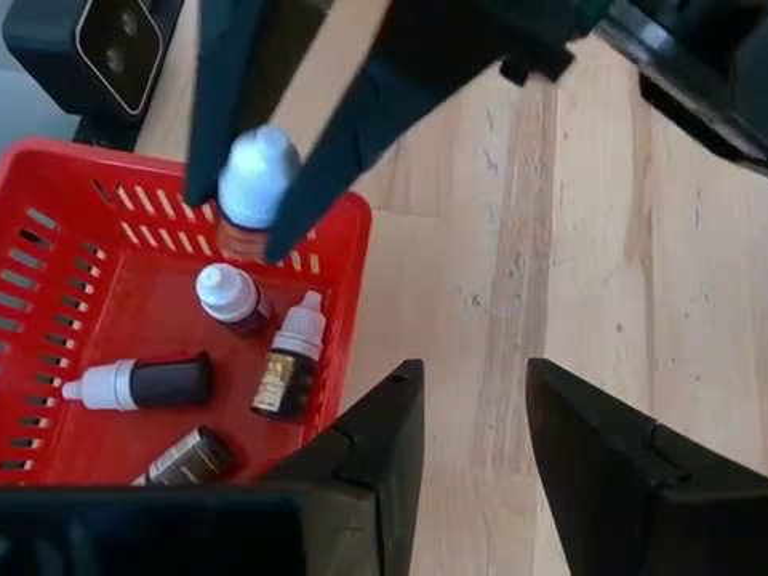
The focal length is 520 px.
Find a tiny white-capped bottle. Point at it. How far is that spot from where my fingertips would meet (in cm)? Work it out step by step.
Where the fingertips would meet: at (475, 380), depth ≈ 10.9 cm
Tiny white-capped bottle: at (290, 362), depth ≈ 18.1 cm
Ahead = object depth − fingertip depth = 18.1 − 10.9 = 7.2 cm
Right of the fingertips ≈ -5.7 cm
Down from the fingertips ≈ 0.6 cm
Total distance = √(ahead² + right² + down²) = √(7.2² + (-5.7)² + 0.6²) = 9.2 cm
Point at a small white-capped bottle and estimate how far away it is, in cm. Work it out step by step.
Location: (231, 296)
Edges: (214, 317), (252, 279)
Size in the image = √((252 − 214)² + (317 − 279)²) = 54 px
Real size ≈ 1.8 cm
Depth = focal length × real size ÷ size in the image = 520 × 1.8 ÷ 54 = 17.3 cm
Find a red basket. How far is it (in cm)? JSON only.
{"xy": [66, 296], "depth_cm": 18.1}
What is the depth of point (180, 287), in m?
0.202
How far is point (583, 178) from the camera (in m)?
0.238
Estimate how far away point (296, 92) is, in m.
0.236
